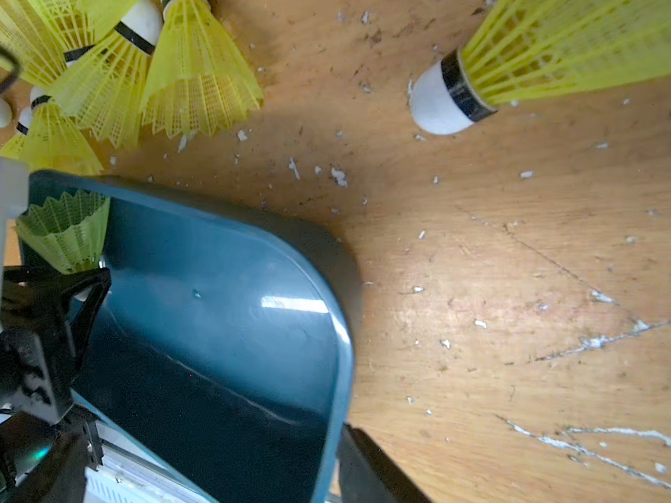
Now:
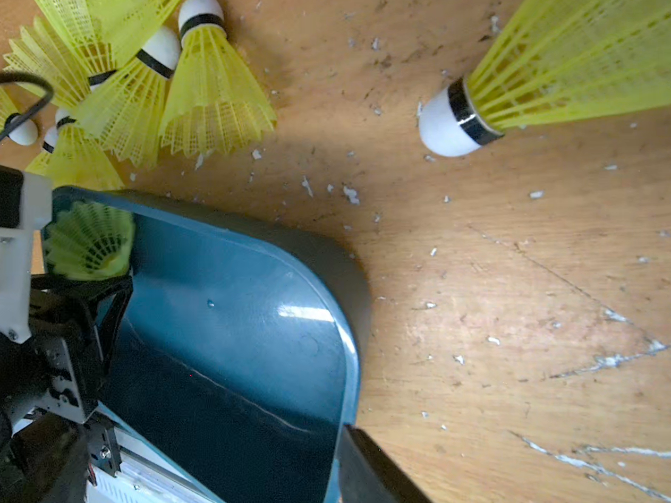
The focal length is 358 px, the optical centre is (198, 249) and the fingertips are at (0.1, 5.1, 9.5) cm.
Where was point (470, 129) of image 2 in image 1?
[463, 104]
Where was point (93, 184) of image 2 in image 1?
[72, 168]
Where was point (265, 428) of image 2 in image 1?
[252, 420]
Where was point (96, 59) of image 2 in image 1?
[72, 32]
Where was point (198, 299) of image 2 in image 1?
[183, 290]
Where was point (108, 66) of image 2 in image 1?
[86, 41]
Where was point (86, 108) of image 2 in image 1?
[62, 84]
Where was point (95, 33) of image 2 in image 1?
[71, 4]
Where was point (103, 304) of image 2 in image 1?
[77, 297]
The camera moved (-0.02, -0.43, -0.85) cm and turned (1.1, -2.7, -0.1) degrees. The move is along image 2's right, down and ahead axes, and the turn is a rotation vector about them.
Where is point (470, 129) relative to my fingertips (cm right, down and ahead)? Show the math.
In image 1: (463, 104)
Lens distortion: small
With the camera's turn undone = (463, 104) rotated by (-1.1, 2.7, 0.1) degrees = (488, 107)
Parallax in y = 107 - 129 = -22 px
Pixels from centre = 107 - 249 = -142 px
Depth = (focal length × move down - pixels from centre × move ahead) / parallax = (358 × (-0.43) - (-142) × (-0.85)) / (-22) = (-153.94 - 120.7) / (-22) = -274.64 / (-22) = 12.5 cm
Right of the camera ≈ 9.5 cm
Down from the camera ≈ -3.9 cm
From the fingertips = (right, down, depth) - fingertips = (9.5, -3.9, 12.5) - (0.1, 5.1, 9.5) = (9.4, -9.0, 3.0) cm
Between the fingers? no
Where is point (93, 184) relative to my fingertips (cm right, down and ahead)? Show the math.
In image 1: (72, 168)
Lens distortion: small
With the camera's turn undone = (72, 168) rotated by (-1.1, 2.7, 0.1) degrees = (91, 176)
Parallax in y = 176 - 184 = -8 px, too small to triangulate
Estimated depth ≈ 29.9 cm
Right of the camera ≈ -8.8 cm
Down from the camera ≈ -5.1 cm
From the fingertips = (right, down, depth) - fingertips = (-8.8, -5.1, 29.9) - (0.1, 5.1, 9.5) = (-8.9, -10.2, 20.4) cm
Between the fingers? no
